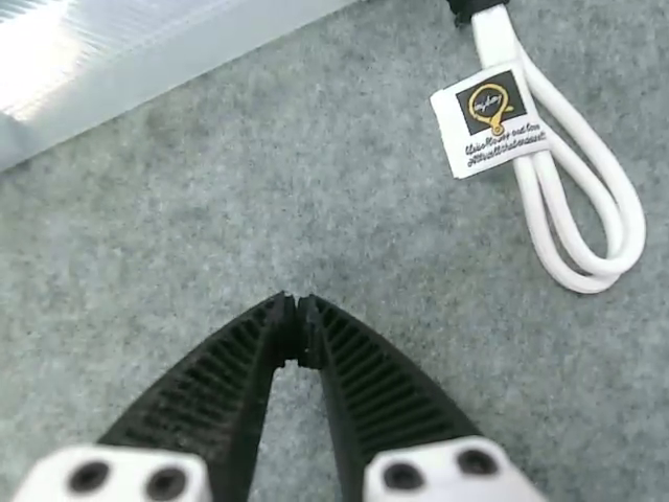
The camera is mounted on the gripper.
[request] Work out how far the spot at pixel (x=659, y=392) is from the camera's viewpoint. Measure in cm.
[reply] 14.2 centimetres
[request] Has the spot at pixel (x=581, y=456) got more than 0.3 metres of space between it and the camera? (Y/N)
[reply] N
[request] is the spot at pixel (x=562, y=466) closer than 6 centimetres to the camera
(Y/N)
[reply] N
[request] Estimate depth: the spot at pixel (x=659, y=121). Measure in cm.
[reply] 15.0 centimetres
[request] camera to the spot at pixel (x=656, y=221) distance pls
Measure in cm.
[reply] 14.7 centimetres
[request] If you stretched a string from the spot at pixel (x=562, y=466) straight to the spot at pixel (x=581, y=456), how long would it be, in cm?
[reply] 0.6 centimetres
